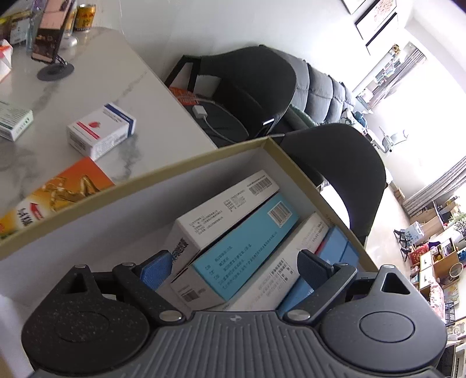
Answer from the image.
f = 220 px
width of the teal box near <229, 264> in scene:
1.5 in
the teal box near <229, 264> or the cardboard box near <96, 133> in front:
The teal box
